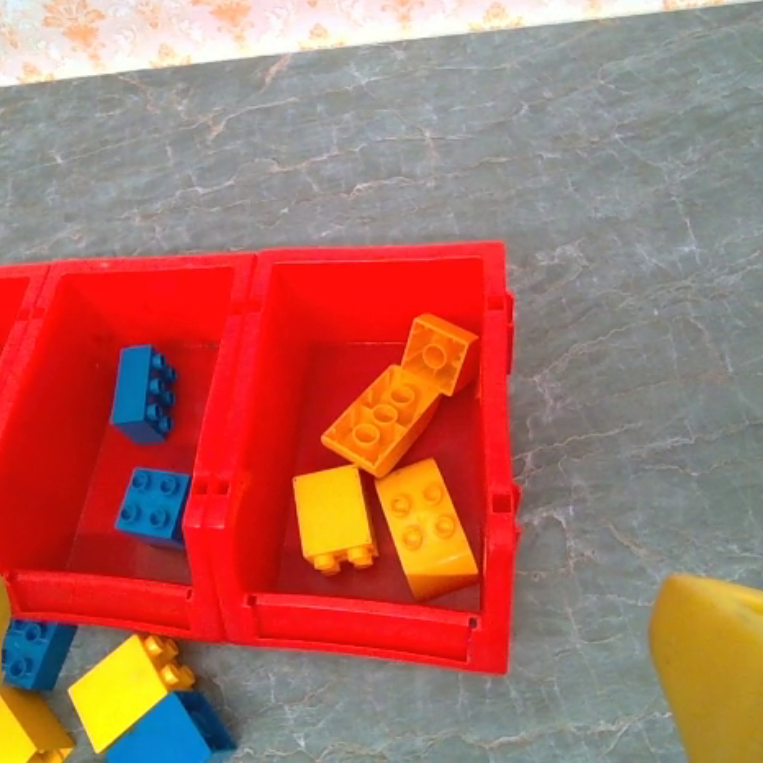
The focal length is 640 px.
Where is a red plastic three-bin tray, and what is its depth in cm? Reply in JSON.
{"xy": [0, 480], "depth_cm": 30.2}
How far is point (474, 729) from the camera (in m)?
0.273
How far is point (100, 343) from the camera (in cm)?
37.6
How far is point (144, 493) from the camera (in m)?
0.315
